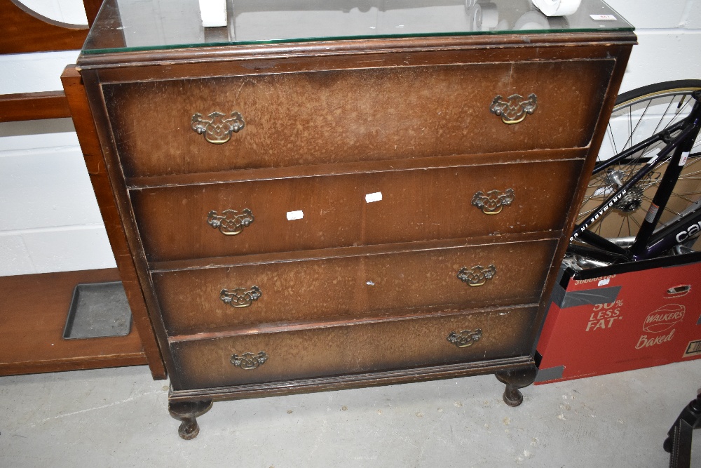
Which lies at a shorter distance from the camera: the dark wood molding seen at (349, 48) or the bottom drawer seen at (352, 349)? The dark wood molding
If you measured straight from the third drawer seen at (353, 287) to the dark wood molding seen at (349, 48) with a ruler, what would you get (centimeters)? ~46.1 cm
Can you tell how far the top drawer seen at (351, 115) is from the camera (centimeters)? ~126.6 cm
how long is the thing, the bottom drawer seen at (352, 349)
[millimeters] ~688 mm
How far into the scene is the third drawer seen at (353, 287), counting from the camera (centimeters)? ~147.4 cm
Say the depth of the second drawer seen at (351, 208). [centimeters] ~136.3 cm
